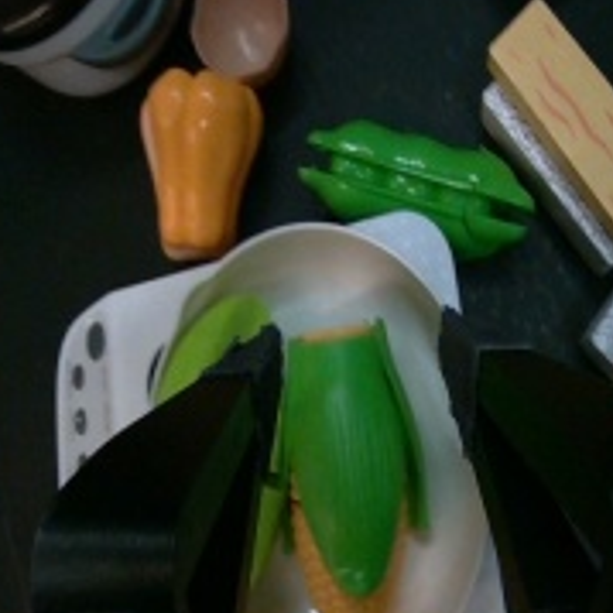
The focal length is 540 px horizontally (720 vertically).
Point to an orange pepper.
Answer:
(200,159)

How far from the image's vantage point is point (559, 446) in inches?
3.26

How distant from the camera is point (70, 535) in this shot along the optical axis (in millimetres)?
73

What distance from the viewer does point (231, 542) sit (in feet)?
0.368

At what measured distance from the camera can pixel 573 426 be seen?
0.084 m

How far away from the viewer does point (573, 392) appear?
0.307ft

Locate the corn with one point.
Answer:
(340, 488)

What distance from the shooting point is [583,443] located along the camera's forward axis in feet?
0.262

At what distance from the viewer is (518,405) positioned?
97 millimetres

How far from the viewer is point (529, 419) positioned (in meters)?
0.093

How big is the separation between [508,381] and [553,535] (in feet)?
0.090

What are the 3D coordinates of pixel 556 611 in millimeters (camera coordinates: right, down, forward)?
(47, 43, 100)

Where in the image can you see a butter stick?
(580, 111)

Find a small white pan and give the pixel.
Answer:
(416, 268)

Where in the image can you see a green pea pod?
(416, 176)

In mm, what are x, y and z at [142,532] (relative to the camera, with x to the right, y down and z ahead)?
(-22, 22, 73)
